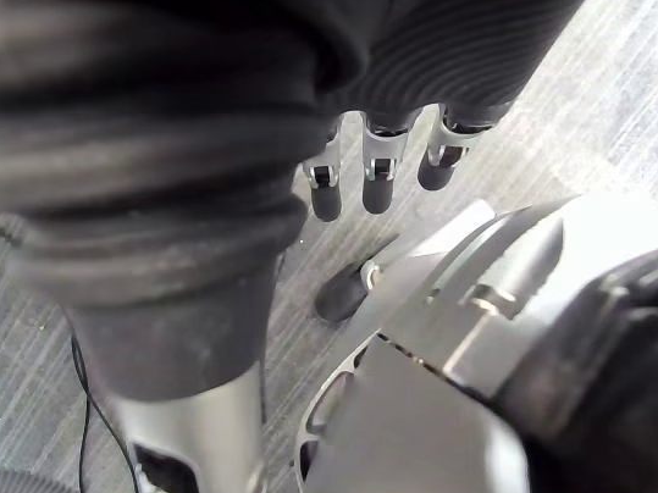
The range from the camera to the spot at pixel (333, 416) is 13.7 cm.
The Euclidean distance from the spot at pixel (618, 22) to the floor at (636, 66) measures 6.8 cm.
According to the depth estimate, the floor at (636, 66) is 57.9 cm from the camera.
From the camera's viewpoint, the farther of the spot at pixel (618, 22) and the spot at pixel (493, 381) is the spot at pixel (618, 22).
